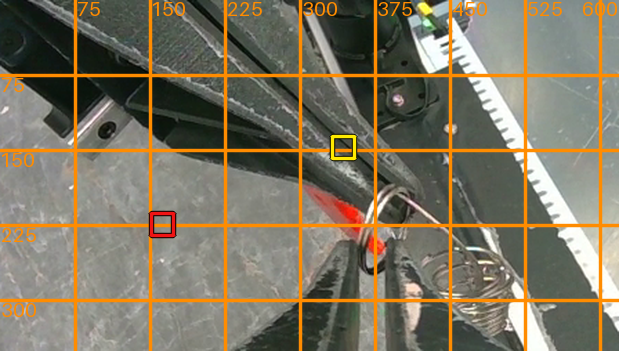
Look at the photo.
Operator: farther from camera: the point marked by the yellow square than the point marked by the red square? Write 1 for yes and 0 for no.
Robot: 0
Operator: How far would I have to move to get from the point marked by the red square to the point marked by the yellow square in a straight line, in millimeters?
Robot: 432
